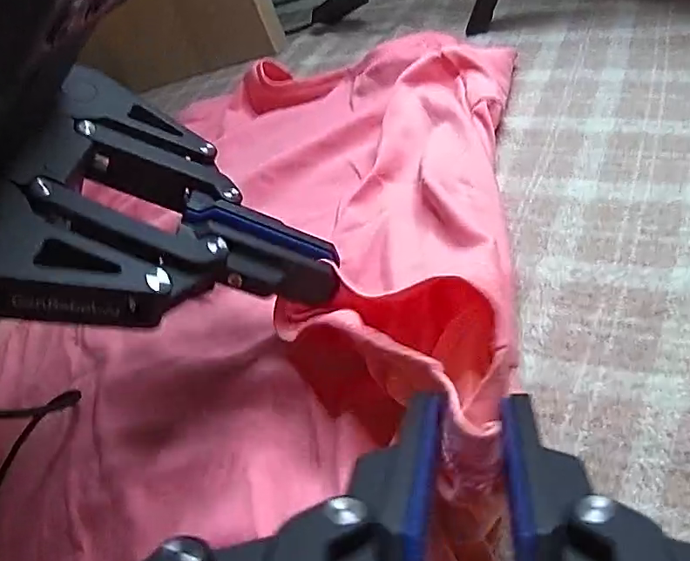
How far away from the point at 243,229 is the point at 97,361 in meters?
0.140

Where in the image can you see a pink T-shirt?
(145, 455)

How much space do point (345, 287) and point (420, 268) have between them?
0.026 metres

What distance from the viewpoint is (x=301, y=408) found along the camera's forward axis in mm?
187

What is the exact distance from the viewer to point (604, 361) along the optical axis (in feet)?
0.459

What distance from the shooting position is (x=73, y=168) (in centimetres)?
14.7

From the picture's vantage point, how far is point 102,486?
20.3 centimetres

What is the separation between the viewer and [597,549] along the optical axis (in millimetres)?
68

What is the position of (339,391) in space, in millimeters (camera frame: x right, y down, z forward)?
(-3, 39, 186)

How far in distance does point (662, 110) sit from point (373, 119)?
13.9 cm

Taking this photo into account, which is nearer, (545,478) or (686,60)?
(545,478)

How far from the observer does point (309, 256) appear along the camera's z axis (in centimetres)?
17.8

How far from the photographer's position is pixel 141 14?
497mm

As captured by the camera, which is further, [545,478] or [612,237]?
[612,237]

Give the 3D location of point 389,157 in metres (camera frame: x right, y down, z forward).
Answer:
(0.018, -0.053, 0.226)

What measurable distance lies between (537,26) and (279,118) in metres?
0.163

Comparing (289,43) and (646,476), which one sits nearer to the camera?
(646,476)

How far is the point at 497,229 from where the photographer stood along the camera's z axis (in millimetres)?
178
